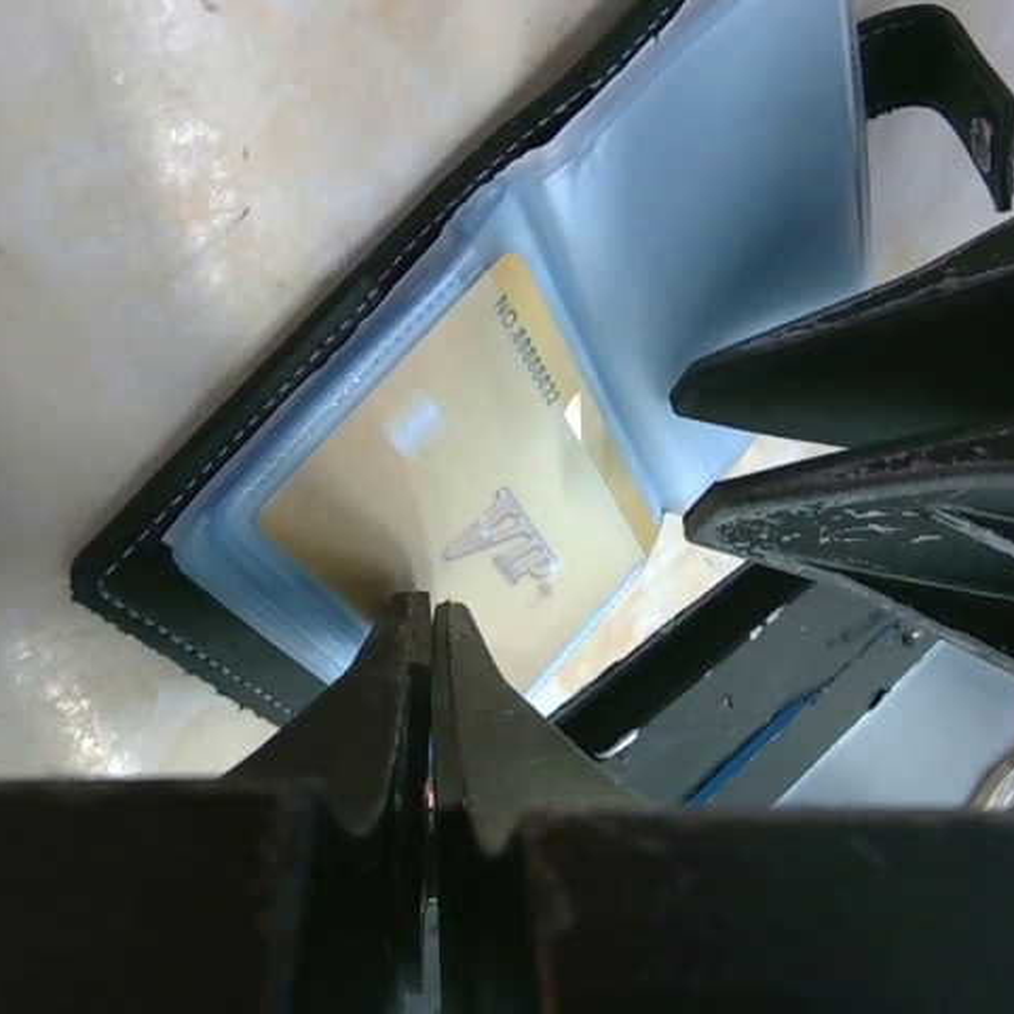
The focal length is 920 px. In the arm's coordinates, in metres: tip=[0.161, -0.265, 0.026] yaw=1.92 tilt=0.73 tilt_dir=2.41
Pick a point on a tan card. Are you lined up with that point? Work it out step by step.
Tan card: pixel (465, 497)
Spot straight below the gripper: (374, 583)
Gap right in the image ≈ 0.011 m
Gap up in the image ≈ 0.018 m
Image right, in the arm's axes = (cos(yaw), sin(yaw)) = (cos(1.92), sin(1.92)) = (-0.342, 0.940)
Image up, in the arm's axes = (-sin(yaw), cos(yaw)) = (-0.940, -0.342)
Move = gap right × image right + gap up × image up = 0.011 × (-0.342, 0.940) + 0.018 × (-0.940, -0.342) = (-0.021, 0.004) m
Target = tip + move = (0.161, -0.265) + (-0.021, 0.004) = (0.140, -0.261) m
Length of the move = √((-0.021)² + 0.004²) = 0.021 m
Lined up (within 0.02 m)? 0.021 ≥ 0.02, so no
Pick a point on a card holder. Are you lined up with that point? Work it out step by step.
Card holder: pixel (670, 174)
Spot straight below the gripper: (374, 583)
Gap right in the image ≈ 0.052 m
Gap up in the image ≈ 0.064 m
Image right, in the arm's axes = (cos(yaw), sin(yaw)) = (cos(1.92), sin(1.92)) = (-0.342, 0.940)
Image up, in the arm's axes = (-sin(yaw), cos(yaw)) = (-0.940, -0.342)
Move = gap right × image right + gap up × image up = 0.052 × (-0.342, 0.940) + 0.064 × (-0.940, -0.342) = (-0.078, 0.027) m
Target = tip + move = (0.161, -0.265) + (-0.078, 0.027) = (0.083, -0.238) m
Length of the move = √((-0.078)² + 0.027²) = 0.083 m
Lined up (within 0.02 m)? 0.083 ≥ 0.02, so no
